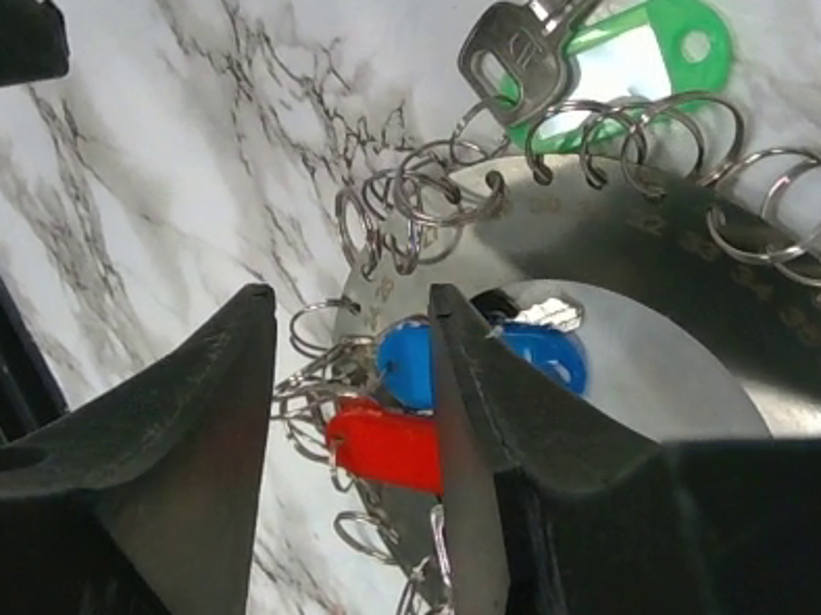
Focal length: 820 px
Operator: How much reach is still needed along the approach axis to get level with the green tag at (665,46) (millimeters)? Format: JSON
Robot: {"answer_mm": 38}
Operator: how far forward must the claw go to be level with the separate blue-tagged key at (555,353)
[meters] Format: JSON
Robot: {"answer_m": 0.007}
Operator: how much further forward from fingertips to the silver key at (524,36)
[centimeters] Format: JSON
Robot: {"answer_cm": 5.4}
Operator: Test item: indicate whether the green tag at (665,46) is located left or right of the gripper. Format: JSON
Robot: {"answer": "right"}
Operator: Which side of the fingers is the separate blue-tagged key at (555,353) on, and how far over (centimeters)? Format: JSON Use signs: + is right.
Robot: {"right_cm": 4.4}
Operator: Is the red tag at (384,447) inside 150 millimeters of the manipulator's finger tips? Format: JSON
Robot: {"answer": true}
